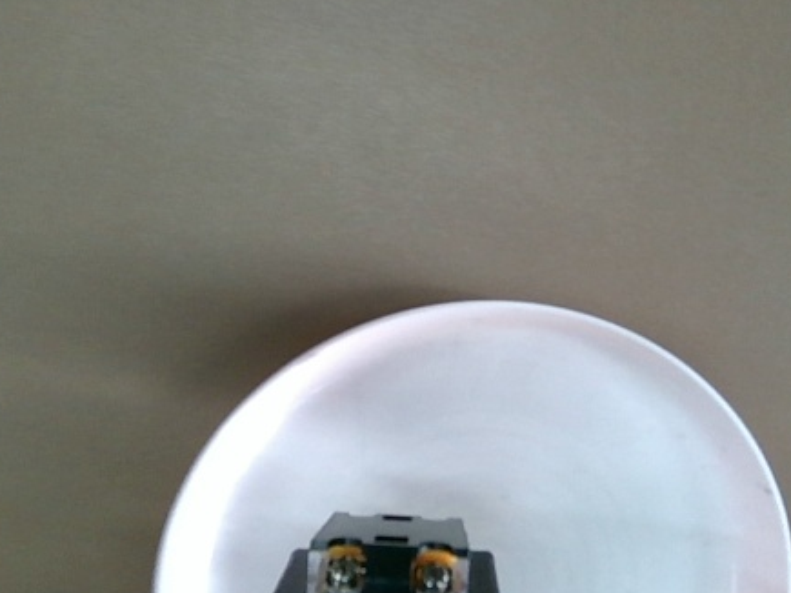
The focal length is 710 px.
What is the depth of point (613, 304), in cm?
20.9
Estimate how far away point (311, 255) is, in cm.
20.0
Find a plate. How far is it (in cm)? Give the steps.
Location: (622, 495)
Edges: (192, 470), (788, 524)
Size in pixels = √((788 − 192)² + (524 − 470)²) = 598 px
Physical size ≈ 16.8 cm
Depth = focal length × physical size ÷ size in pixels = 710 × 16.8 ÷ 598 = 19.9 cm
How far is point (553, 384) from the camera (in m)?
0.203
